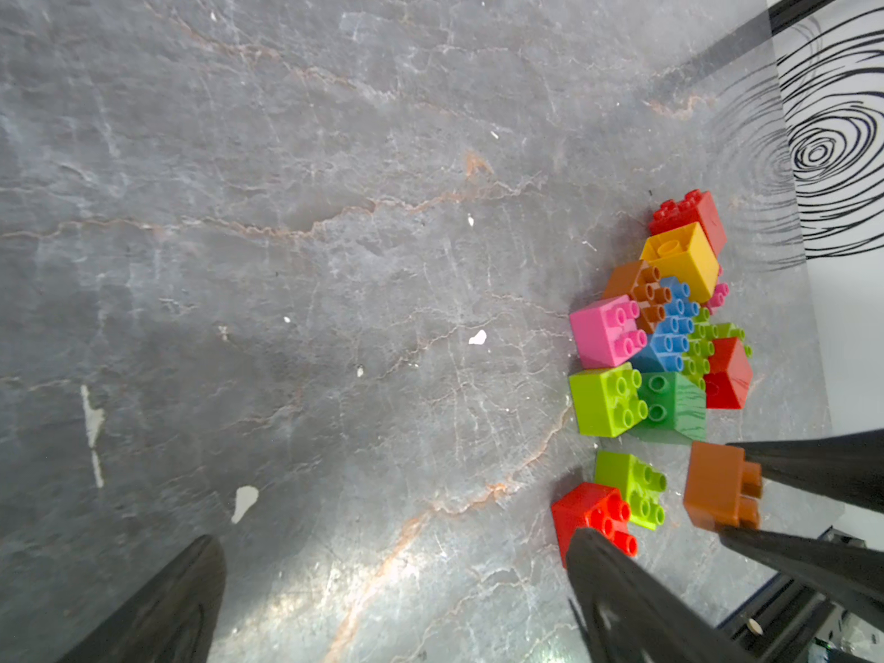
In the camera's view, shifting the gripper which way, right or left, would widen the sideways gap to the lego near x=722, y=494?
left
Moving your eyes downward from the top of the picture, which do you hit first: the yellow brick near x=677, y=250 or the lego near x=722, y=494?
the yellow brick
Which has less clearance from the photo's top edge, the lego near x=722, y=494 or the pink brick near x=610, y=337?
the pink brick
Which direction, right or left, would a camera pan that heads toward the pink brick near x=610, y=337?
right
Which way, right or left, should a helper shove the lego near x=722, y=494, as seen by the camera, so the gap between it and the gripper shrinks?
left
